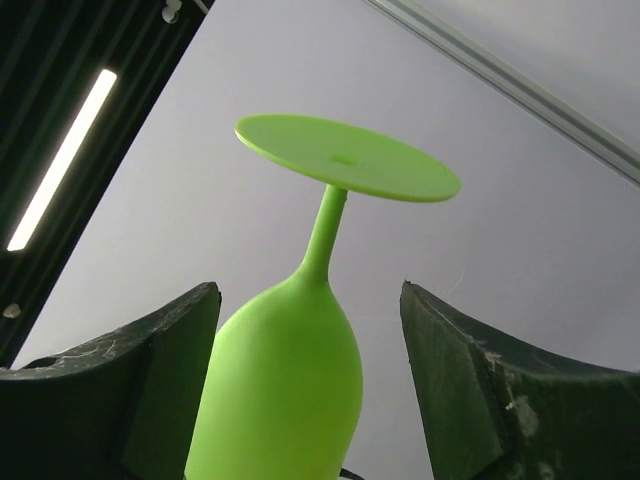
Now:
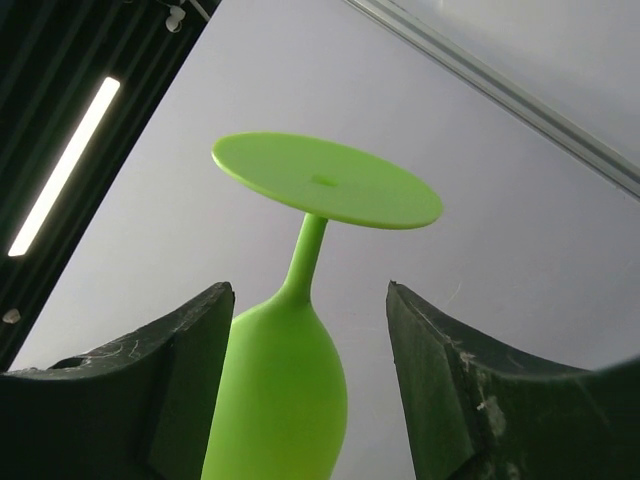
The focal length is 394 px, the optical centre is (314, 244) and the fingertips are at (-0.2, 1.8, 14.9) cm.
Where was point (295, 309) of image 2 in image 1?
[312, 289]
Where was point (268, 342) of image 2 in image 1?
[284, 323]
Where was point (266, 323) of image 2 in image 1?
[282, 304]
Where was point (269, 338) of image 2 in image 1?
[285, 319]
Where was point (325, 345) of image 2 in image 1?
[341, 326]
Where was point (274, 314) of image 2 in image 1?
[291, 294]
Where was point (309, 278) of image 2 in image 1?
[327, 257]
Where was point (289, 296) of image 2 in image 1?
[308, 275]
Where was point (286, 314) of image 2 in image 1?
[303, 294]
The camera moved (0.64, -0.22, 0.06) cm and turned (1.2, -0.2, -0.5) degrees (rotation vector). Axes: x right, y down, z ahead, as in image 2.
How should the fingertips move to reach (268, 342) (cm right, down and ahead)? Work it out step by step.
In image 1: (284, 323)
Lens distortion: small
Without the rotation = (284, 323) rotated by (-1.2, 0.2, 0.5) degrees = (285, 331)
Disparity in x = 285 − 268 = 17 px
Pixels from centre = 285 − 314 = -29 px
Depth = (focal length × move right − pixels from centre × move ahead) / disparity = (394 × 0.64 − (-29) × 0.06) / 17 = (252.16 − (-1.74)) / 17 = 253.9 / 17 = 14.9 cm
Right of the camera = (x − centre x) × depth / focal length = (268 − 314) × 14.9 / 394 = -1.7 cm
Down from the camera = (y − centre y) × depth / focal length = (342 − 244) × 14.9 / 394 = 3.7 cm
Offset = (right, down, depth) − fingertips = (-1.7, 3.7, 14.9) − (-0.2, 1.8, 14.9) = (-1.5, 1.9, 0.0) cm
Would the fingertips close on that exact spot? maybe
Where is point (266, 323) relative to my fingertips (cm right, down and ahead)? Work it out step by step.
In image 1: (282, 304)
Lens distortion: small
Without the rotation = (282, 304) rotated by (-1.2, 0.2, 0.5) degrees = (283, 312)
Disparity in x = 283 − 266 = 17 px
Pixels from centre = 283 − 314 = -31 px
Depth = (focal length × move right − pixels from centre × move ahead) / disparity = (394 × 0.64 − (-31) × 0.06) / 17 = (252.16 − (-1.86)) / 17 = 254.02 / 17 = 14.9 cm
Right of the camera = (x − centre x) × depth / focal length = (266 − 314) × 14.9 / 394 = -1.8 cm
Down from the camera = (y − centre y) × depth / focal length = (323 − 244) × 14.9 / 394 = 3.0 cm
Offset = (right, down, depth) − fingertips = (-1.8, 3.0, 14.9) − (-0.2, 1.8, 14.9) = (-1.6, 1.2, 0.0) cm
Would the fingertips close on that exact spot? yes
